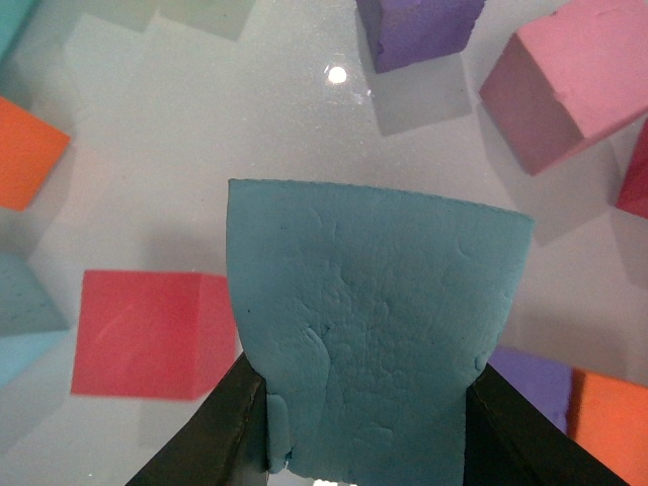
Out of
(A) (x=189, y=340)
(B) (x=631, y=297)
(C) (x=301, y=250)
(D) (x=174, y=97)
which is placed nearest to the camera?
(C) (x=301, y=250)

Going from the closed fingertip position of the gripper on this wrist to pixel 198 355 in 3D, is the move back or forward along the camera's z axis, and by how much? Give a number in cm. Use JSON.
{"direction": "forward", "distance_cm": 8.5}

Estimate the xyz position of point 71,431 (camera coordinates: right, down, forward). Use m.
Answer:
(-0.155, 0.113, 0.244)

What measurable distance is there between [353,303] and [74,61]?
0.30m

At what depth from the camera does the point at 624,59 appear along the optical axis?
0.18 metres

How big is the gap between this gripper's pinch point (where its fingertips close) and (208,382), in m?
0.13

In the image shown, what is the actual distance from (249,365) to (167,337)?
0.12 metres

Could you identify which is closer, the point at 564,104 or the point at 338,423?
the point at 338,423

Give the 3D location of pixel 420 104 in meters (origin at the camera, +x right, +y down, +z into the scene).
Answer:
(0.060, -0.090, 0.252)

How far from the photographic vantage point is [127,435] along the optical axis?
0.792 feet

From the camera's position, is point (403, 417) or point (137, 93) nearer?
point (403, 417)

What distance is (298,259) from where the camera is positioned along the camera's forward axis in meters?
0.07

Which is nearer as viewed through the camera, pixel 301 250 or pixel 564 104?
pixel 301 250

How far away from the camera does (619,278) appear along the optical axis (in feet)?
0.75

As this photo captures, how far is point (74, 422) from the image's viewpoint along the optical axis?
0.802 feet

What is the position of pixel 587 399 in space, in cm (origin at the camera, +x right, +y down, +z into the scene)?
(10.9, 6.3, 16.6)

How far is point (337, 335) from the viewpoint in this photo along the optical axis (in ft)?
0.25

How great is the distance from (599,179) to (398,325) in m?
0.23

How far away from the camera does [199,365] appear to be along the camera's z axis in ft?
0.61

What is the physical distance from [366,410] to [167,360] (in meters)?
0.13

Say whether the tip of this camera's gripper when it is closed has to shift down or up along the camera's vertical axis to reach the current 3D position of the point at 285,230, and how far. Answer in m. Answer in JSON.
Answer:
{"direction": "up", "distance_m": 0.026}

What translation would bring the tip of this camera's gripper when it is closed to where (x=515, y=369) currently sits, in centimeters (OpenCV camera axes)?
(7.3, 2.9, 7.0)

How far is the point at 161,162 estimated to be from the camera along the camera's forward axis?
0.26m

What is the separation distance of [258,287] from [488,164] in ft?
0.69

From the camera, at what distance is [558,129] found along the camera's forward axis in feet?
0.64

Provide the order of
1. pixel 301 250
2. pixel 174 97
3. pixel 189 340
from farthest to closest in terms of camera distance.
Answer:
pixel 174 97 → pixel 189 340 → pixel 301 250

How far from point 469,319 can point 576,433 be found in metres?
0.13
